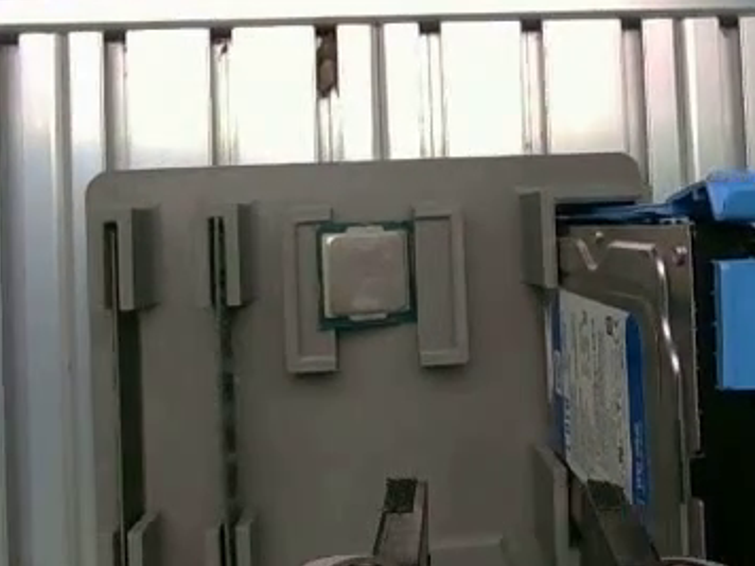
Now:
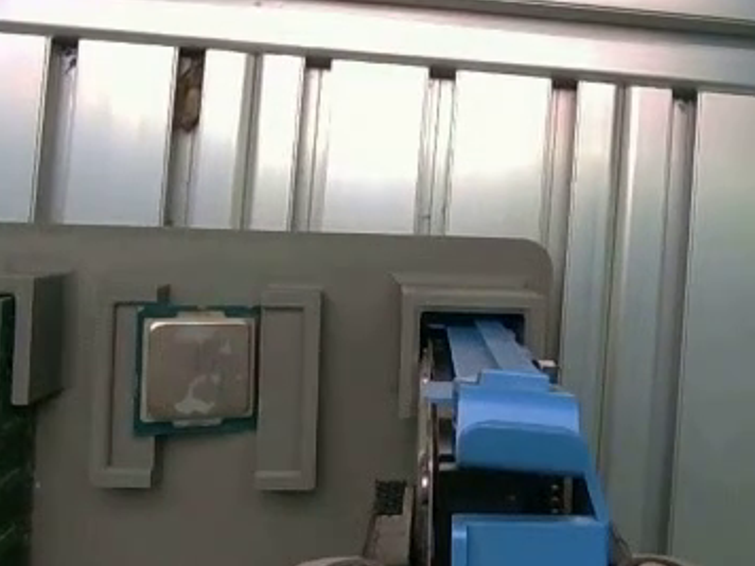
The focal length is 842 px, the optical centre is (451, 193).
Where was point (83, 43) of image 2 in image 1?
[236, 31]
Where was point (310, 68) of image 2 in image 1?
[422, 33]
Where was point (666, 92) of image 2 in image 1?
[714, 20]
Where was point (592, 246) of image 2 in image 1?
[669, 156]
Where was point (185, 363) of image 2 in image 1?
[357, 268]
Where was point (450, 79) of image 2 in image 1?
[536, 29]
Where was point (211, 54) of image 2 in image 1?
[340, 29]
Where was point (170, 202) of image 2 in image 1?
[320, 155]
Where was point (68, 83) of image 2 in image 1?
[222, 67]
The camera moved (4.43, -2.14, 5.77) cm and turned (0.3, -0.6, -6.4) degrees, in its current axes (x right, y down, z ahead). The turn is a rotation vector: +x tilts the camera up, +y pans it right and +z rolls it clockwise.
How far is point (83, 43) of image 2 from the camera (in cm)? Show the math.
Same point in image 1: (236, 31)
Lens distortion: small
Corrected for the turn = (236, 31) rotated by (-0.3, 0.6, 6.4) degrees = (265, 14)
Shift in x = 265 - 83 = 182 px
Pixels from centre = 265 - 451 = -186 px
Depth = (focal length × move right - pixels from centre × move ahead) / shift = (842 × 4.43 - (-186) × 5.77) / 182 = (3730.06 - (-1073.22)) / 182 = 4803.28 / 182 = 26.4 cm
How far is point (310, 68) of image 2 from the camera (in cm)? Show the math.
Same point in image 1: (422, 33)
Lens distortion: small
Corrected for the turn = (422, 33) rotated by (-0.3, 0.6, 6.4) degrees = (449, 36)
Shift in x = 449 - 310 = 139 px
Pixels from centre = 449 - 451 = -2 px
Depth = (focal length × move right - pixels from centre × move ahead) / shift = (842 × 4.43 - (-2) × 5.77) / 139 = (3730.06 - (-11.54)) / 139 = 3741.6 / 139 = 26.9 cm
